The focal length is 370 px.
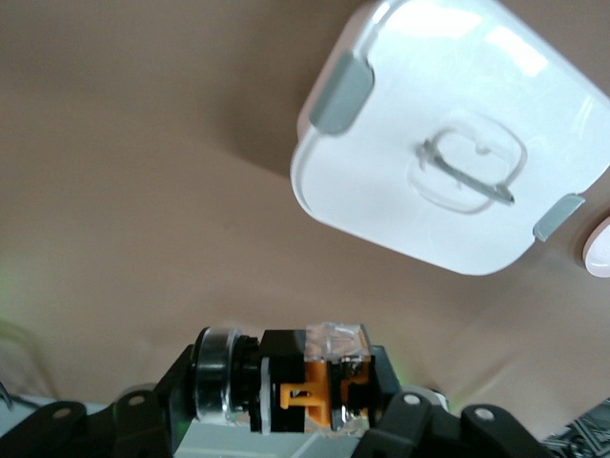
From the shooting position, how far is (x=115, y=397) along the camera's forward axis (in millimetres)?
734

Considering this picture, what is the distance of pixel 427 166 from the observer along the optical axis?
0.367 meters

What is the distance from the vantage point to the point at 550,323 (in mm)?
863

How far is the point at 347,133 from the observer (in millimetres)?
328

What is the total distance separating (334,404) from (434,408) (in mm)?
31

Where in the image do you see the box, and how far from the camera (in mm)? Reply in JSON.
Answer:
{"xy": [448, 142], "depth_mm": 356}

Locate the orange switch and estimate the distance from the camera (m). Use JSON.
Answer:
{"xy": [311, 390], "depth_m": 0.122}

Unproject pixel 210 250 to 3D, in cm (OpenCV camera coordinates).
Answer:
(-15.0, 2.7, 56.6)

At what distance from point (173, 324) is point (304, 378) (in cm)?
58.4

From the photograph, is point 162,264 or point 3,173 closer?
point 3,173

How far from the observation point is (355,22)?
380 mm

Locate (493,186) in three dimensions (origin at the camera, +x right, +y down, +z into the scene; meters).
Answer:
(0.199, -0.050, 0.394)

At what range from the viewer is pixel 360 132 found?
33.0cm

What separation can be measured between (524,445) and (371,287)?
59.3 cm

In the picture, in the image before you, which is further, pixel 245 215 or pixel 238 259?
pixel 238 259

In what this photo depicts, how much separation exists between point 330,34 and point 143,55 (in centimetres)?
20.9

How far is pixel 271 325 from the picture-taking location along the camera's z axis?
69.0 cm

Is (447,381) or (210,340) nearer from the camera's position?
(210,340)

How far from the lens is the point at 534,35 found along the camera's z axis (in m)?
0.312
